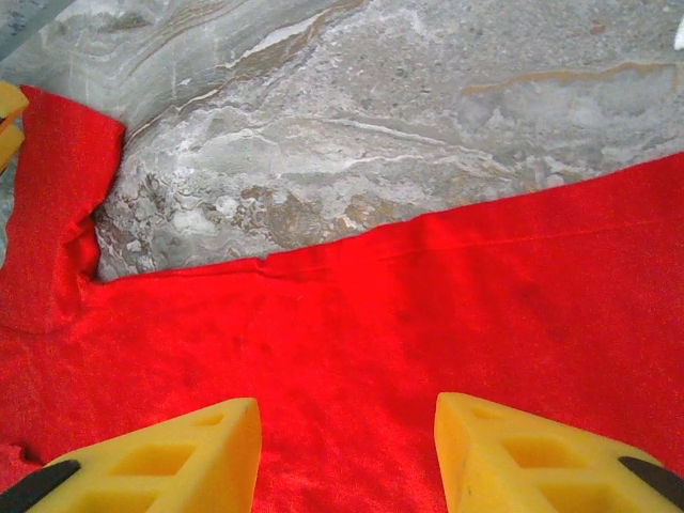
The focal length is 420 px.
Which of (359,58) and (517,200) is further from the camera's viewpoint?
(359,58)

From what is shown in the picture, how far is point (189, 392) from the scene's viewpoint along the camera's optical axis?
0.817ft

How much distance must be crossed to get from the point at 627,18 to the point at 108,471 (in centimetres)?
18.6

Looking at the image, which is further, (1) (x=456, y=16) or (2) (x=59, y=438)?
(2) (x=59, y=438)

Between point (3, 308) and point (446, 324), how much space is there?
0.42m

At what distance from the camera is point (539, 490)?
2.20 inches

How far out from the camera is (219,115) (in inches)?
9.46

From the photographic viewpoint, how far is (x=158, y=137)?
0.27m

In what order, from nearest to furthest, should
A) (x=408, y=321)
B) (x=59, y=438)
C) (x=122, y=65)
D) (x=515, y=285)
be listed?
(x=515, y=285) < (x=408, y=321) < (x=122, y=65) < (x=59, y=438)

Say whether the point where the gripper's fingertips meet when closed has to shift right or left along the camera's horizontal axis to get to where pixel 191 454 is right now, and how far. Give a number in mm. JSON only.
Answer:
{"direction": "left", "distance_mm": 25}

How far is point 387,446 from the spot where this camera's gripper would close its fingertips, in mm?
100

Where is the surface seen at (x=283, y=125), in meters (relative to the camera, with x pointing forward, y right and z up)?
(0.215, -0.031, 0.068)

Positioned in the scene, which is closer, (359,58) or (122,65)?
(359,58)

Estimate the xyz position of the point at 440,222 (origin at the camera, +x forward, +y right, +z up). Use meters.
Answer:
(0.167, 0.039, 0.014)

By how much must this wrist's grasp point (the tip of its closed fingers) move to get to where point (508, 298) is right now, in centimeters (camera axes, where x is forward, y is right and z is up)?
(6.2, 6.0, 2.0)

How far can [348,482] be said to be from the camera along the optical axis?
0.625 ft

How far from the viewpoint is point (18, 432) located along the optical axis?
1.211 ft

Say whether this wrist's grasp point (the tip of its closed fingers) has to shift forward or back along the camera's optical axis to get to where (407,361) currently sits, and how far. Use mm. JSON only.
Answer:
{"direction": "forward", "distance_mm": 82}

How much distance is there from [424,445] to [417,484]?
1.8 centimetres

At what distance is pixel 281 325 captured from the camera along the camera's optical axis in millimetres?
212

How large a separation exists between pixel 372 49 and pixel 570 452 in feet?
0.58

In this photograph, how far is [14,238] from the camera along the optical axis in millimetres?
376

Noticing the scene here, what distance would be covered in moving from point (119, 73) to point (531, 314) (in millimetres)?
311

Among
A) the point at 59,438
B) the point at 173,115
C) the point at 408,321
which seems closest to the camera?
the point at 408,321

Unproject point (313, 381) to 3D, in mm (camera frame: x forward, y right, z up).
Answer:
(201, -14, -60)

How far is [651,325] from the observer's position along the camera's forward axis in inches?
5.19

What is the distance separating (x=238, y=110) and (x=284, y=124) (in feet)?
0.12
